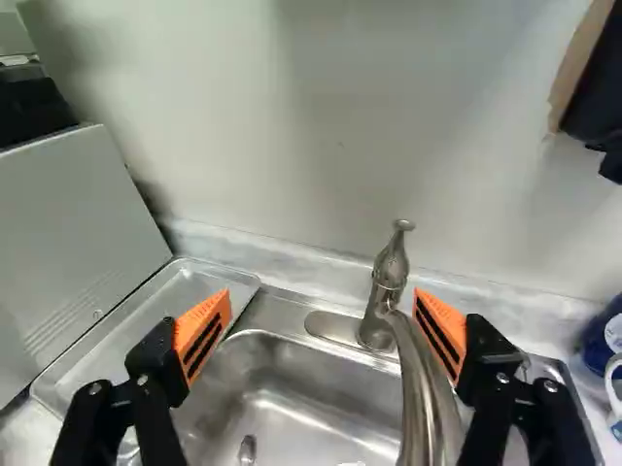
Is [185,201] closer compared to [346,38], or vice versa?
[346,38]

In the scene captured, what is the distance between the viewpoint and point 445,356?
13.3 centimetres

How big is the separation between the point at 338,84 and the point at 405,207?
19.3 cm

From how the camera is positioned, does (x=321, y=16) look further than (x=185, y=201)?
No

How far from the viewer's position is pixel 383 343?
37.1 centimetres

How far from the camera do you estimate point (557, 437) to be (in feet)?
0.256

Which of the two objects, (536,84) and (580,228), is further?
(580,228)

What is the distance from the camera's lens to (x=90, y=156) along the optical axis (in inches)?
13.81

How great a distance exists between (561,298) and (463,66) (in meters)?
0.380

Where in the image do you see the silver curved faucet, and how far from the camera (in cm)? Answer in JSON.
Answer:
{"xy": [387, 282], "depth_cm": 29.8}

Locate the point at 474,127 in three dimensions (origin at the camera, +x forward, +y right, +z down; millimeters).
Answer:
(270, 185, -136)

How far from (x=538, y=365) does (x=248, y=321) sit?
50.2 centimetres

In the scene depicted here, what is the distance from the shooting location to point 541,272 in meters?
0.349

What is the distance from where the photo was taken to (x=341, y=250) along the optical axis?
1.470 feet

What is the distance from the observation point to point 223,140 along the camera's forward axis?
0.383m

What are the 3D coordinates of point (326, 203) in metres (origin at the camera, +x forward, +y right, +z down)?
(0.396, 0.012, -0.067)

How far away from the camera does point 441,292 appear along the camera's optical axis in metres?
0.400

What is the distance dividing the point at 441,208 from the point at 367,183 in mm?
114
